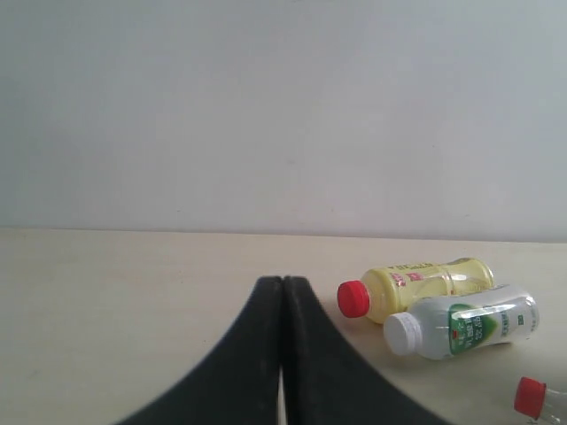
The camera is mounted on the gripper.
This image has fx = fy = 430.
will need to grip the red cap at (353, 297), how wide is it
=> 3.8 cm
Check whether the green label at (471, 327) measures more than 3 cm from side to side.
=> Yes
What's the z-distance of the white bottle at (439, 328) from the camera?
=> 43.6 cm
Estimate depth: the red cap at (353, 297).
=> 49.1 cm
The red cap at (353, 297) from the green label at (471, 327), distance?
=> 12.2 cm
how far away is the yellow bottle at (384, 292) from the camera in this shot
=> 48.9 cm
